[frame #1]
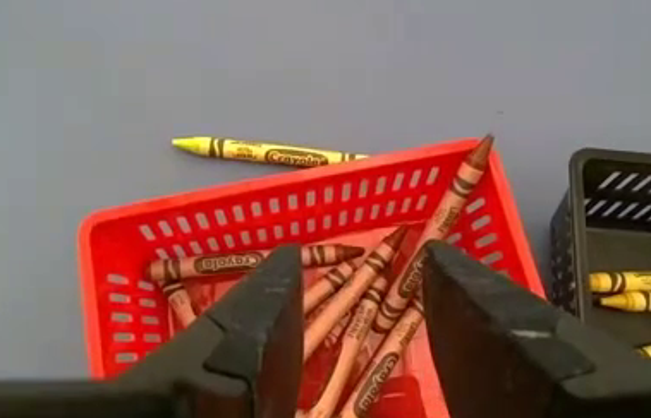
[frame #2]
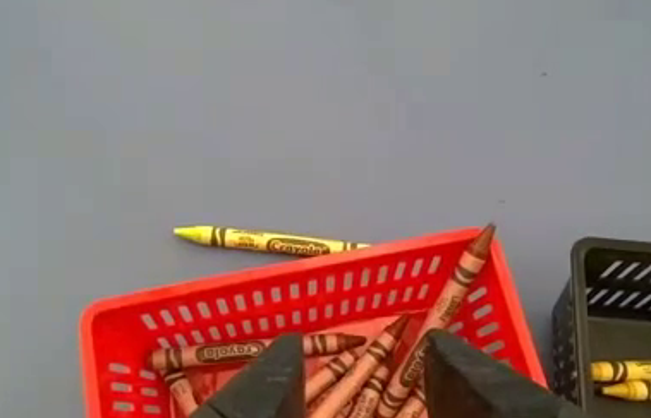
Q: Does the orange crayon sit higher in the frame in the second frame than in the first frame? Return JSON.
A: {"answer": "no"}
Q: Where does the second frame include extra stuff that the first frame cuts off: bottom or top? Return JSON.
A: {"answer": "top"}
